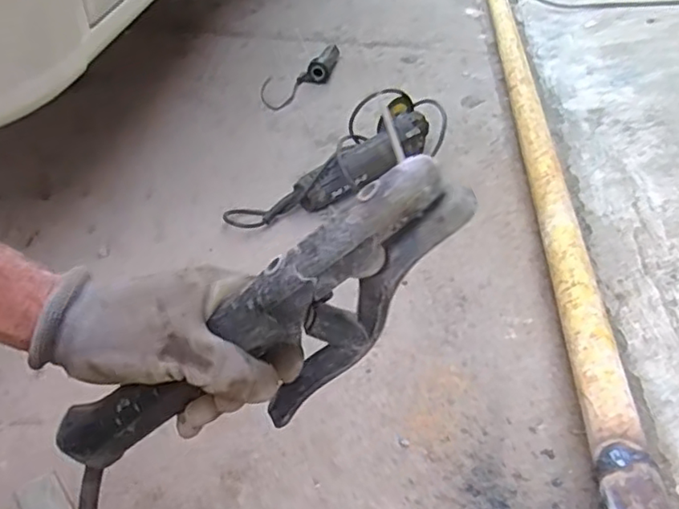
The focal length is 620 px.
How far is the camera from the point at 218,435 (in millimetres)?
644

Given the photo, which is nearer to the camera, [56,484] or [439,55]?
[56,484]

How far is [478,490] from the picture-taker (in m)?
0.60

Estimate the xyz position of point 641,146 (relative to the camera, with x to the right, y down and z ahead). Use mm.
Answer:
(487, -174, 1000)

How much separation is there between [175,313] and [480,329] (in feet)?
1.66

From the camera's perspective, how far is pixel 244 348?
34.5 cm

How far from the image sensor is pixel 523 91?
110.3 cm

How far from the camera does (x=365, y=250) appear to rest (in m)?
0.32

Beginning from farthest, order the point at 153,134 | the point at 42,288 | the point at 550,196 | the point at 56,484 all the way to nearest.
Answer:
the point at 153,134 > the point at 550,196 > the point at 56,484 > the point at 42,288

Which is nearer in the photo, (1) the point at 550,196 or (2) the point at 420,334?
(2) the point at 420,334

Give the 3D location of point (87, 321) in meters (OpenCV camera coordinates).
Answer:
(-0.135, 0.036, 0.331)

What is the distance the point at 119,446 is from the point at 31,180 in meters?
0.85

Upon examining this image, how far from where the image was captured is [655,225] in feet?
2.78

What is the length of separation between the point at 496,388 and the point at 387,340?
5.28 inches

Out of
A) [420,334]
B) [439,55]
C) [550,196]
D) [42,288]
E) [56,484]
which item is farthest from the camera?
[439,55]

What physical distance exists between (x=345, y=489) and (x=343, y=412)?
87 millimetres

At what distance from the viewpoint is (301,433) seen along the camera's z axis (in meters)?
0.64

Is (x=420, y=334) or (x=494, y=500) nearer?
(x=494, y=500)

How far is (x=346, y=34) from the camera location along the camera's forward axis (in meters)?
1.54

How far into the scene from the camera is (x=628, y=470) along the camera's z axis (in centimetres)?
51.6

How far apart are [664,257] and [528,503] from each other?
1.302ft

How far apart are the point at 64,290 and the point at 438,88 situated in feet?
3.58

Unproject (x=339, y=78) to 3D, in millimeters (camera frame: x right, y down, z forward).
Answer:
(1, -376, 1327)
